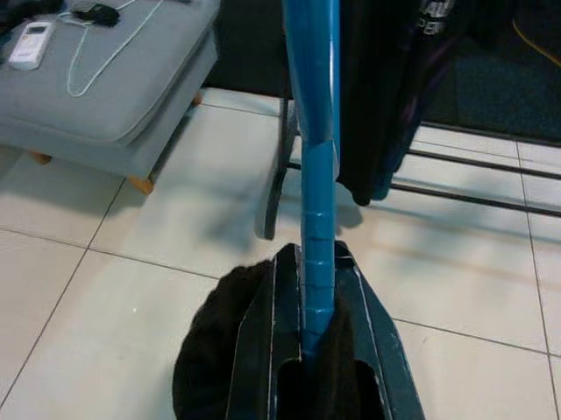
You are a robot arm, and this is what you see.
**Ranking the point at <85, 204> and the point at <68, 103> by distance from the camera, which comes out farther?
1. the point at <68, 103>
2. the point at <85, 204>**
2

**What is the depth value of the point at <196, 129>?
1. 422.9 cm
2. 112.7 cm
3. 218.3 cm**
2

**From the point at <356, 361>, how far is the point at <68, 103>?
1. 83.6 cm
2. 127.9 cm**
1

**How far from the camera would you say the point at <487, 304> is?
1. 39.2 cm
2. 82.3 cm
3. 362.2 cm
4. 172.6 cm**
2

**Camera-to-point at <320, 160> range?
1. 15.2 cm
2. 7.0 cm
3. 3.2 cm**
2

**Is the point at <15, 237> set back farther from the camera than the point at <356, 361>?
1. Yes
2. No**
1

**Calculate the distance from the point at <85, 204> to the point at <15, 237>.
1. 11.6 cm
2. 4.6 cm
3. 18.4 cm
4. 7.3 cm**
3

